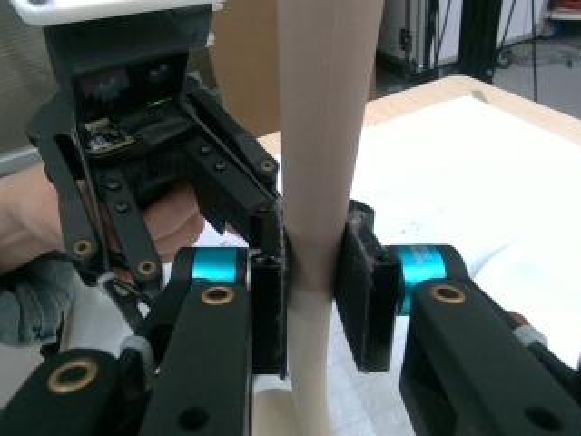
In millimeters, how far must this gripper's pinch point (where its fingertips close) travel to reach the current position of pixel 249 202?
51

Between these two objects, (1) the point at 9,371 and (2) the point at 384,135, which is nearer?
(2) the point at 384,135

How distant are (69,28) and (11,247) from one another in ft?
0.66

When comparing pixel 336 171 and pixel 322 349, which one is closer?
pixel 336 171

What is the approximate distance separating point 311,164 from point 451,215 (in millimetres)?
308

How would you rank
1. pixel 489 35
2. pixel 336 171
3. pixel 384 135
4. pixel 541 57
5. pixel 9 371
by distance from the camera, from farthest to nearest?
1. pixel 541 57
2. pixel 489 35
3. pixel 9 371
4. pixel 384 135
5. pixel 336 171

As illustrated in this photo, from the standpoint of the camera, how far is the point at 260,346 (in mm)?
83

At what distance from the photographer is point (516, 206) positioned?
347 millimetres

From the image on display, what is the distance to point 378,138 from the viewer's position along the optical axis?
18.81 inches

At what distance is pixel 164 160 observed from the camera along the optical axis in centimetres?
15.8

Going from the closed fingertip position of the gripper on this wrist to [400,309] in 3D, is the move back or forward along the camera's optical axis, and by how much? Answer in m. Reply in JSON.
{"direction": "back", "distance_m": 0.029}

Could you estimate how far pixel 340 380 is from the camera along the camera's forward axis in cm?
25.0

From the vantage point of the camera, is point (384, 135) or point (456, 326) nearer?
point (456, 326)

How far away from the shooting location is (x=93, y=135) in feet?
0.48

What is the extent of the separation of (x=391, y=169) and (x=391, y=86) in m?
1.88

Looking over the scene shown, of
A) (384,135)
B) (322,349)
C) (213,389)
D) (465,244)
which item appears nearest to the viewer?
(213,389)

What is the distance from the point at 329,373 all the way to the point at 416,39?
1.99 metres

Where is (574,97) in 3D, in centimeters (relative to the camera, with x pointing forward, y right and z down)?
(179.0, 123.9, -52.9)

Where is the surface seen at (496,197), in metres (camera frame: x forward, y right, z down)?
(0.362, 0.183, -0.019)

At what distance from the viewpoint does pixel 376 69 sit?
7.622 feet

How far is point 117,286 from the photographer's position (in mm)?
126

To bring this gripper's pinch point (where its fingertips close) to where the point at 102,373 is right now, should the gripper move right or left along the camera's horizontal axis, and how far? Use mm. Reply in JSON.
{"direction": "left", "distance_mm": 28}

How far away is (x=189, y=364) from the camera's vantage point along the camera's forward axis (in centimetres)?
5.2

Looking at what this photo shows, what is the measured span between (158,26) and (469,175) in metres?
0.34

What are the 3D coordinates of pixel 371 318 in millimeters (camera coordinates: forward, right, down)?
(82, 16, 21)

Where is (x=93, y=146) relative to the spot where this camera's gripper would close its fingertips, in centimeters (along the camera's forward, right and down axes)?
(3.2, -7.7, -3.3)

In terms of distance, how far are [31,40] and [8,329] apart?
2.37 m
